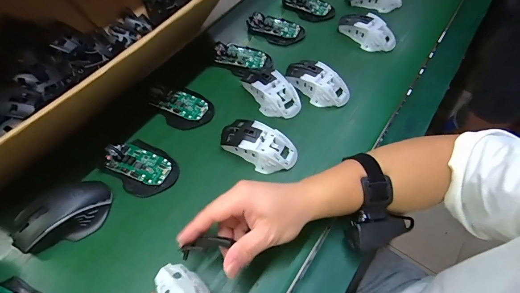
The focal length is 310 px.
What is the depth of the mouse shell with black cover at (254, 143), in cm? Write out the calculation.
Edge pixels: (226, 126), (290, 168)
Actual size ≈ 11.4 cm
Apparent size = √((290 - 226)² + (168 - 126)²) = 77 px
Distance from the camera = focal length · actual size / apparent size = 310 · 11.4 / 77 = 45.9 cm
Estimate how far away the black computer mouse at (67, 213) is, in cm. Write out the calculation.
Edge pixels: (11, 232), (112, 201)
Actual size ≈ 13.6 cm
Apparent size = √((112 - 11)² + (232 - 201)²) = 106 px
Distance from the camera = focal length · actual size / apparent size = 310 · 13.6 / 106 = 39.8 cm
